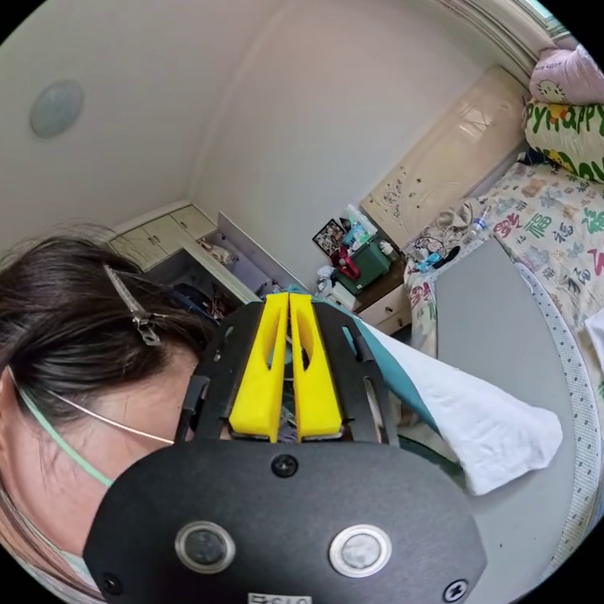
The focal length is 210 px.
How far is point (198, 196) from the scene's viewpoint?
2613 mm

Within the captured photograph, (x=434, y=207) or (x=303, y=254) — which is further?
(x=303, y=254)

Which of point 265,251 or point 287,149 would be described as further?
point 265,251

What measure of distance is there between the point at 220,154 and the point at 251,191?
2.053 ft

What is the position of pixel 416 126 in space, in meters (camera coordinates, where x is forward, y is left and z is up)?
(1.355, -1.026, 1.521)

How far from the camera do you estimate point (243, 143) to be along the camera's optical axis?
1962 millimetres

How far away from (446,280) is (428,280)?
0.595 ft

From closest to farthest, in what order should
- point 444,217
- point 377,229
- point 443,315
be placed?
point 443,315, point 444,217, point 377,229

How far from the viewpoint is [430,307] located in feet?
3.904

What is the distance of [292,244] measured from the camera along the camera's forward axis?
2590 mm

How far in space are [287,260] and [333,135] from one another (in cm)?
158.4

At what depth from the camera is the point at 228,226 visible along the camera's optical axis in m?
2.728

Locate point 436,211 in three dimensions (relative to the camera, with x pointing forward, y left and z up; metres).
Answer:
(1.663, -1.242, 0.815)

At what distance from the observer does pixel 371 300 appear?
1.982 m

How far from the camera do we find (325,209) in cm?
218.2

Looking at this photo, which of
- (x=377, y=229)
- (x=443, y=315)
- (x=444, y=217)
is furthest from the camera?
(x=377, y=229)

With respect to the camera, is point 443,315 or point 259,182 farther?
point 259,182

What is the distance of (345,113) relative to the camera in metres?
1.497

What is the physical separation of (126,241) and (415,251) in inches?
120.03

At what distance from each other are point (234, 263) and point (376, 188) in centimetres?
215.6

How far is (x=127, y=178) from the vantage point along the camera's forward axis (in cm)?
155.5

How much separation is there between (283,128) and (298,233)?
3.887 ft

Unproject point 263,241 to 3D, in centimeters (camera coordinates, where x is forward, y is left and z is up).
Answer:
(272.6, 50.5, 78.9)
